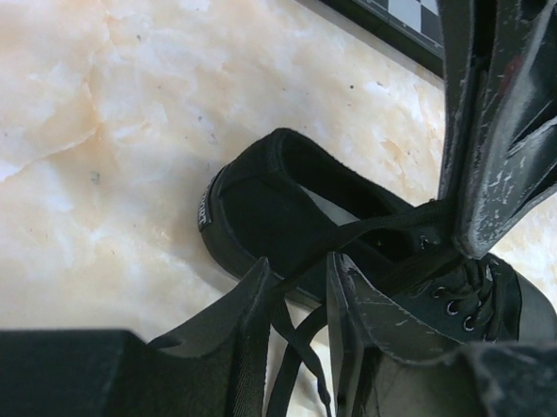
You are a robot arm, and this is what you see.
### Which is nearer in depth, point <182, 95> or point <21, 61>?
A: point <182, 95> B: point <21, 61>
B

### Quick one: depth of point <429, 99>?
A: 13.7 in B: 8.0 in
A

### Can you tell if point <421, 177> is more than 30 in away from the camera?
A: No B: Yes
A

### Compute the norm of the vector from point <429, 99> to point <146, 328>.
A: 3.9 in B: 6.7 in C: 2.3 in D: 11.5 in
D

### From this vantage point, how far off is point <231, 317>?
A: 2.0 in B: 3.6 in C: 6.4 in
B

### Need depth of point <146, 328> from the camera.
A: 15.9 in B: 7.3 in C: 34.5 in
B

